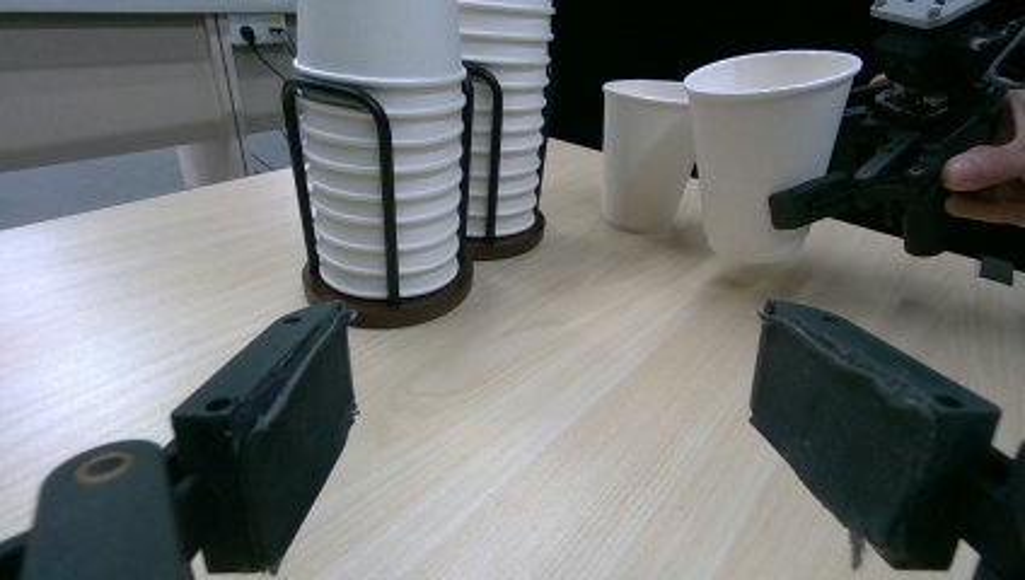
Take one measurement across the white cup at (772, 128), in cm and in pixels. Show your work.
Real span ≈ 13.0 cm
Opposite edges: (772, 54), (772, 259)
Span in the image = 259 - 54 = 205 px
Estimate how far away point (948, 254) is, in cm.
43.6
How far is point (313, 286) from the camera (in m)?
0.31
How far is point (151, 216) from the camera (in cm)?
39.9
